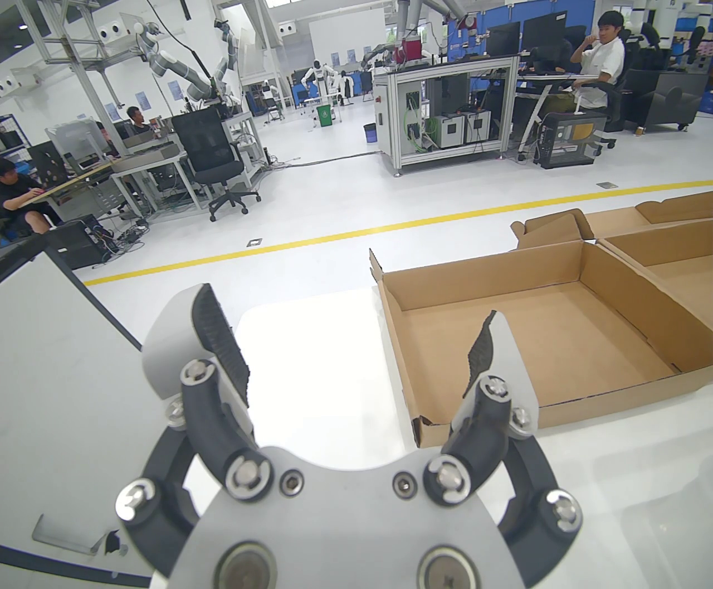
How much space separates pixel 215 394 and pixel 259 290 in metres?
1.786

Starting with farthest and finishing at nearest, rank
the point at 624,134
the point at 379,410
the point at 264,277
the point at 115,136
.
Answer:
the point at 115,136 → the point at 624,134 → the point at 264,277 → the point at 379,410

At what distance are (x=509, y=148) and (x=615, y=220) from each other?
122.92 inches

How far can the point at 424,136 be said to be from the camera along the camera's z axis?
2828mm

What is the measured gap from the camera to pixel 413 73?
2.362 m

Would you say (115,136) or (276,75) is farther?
(276,75)

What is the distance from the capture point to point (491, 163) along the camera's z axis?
8.962 feet

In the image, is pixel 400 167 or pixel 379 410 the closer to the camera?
pixel 379 410

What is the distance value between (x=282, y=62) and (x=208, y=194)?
15.146ft

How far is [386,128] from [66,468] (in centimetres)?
329.4

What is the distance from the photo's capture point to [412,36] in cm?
243.3

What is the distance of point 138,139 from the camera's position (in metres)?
3.430

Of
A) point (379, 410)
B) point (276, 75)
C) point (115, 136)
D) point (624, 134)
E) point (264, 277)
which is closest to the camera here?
point (379, 410)

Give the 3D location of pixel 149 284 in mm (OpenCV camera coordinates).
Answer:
(-1610, -109, 2114)

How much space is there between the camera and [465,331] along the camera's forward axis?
1.215ft

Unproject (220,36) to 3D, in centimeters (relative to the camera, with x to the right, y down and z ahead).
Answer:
(-166.7, -344.3, 325.1)

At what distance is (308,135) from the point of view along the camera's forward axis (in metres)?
4.910

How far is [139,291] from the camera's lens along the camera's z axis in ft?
6.768

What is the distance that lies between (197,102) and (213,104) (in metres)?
0.185

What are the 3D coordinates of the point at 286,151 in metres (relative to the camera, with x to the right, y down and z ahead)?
(-1.019, -2.464, 4.417)

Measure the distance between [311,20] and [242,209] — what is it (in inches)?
195.17

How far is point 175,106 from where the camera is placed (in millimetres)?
3419
